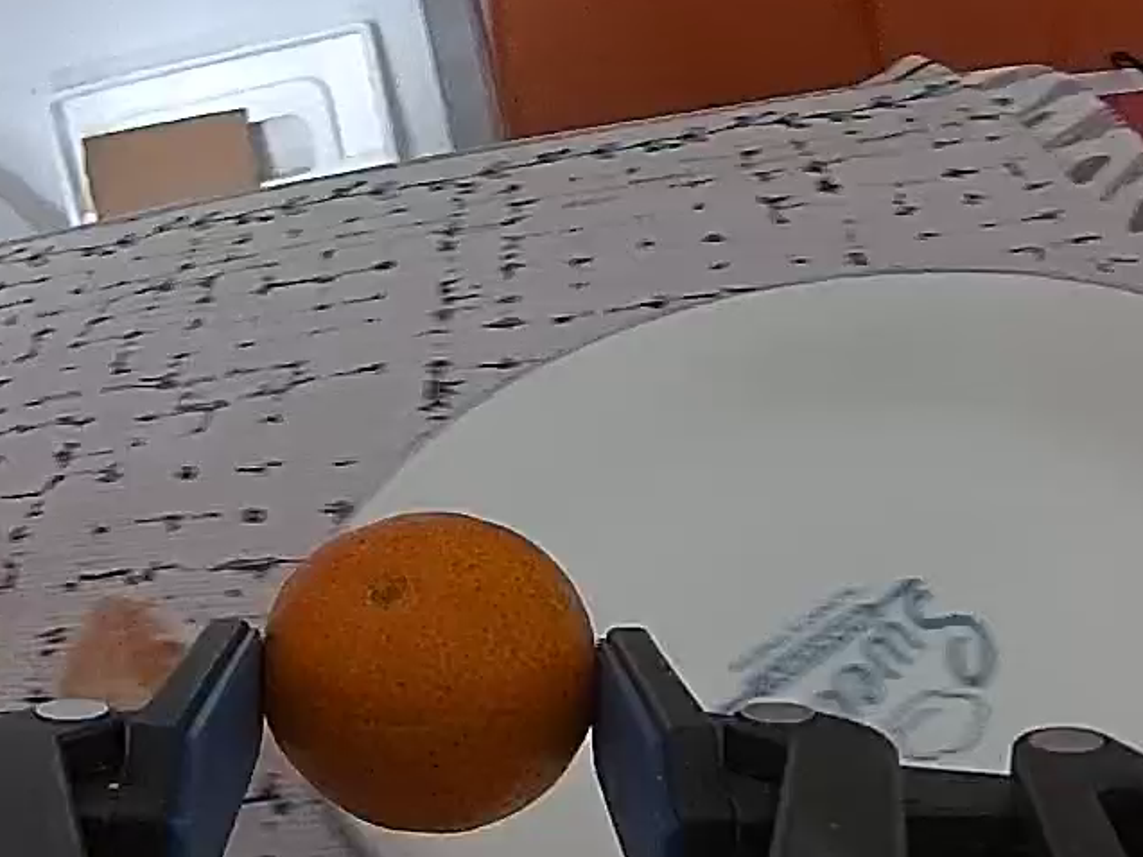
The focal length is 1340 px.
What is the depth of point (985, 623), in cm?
23.9
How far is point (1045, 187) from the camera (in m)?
0.405
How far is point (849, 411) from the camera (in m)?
0.289
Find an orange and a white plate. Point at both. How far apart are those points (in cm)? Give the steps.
Orange: at (431, 649), depth ≈ 12.9 cm
White plate: at (1029, 504), depth ≈ 25.9 cm
Offset across the image ≈ 12.4 cm
Depth offset = 25.9 − 12.9 = 13.0 cm
Total distance = √(offset across the image² + depth offset²) = √(12.4² + 13.0²) = 18.0 cm
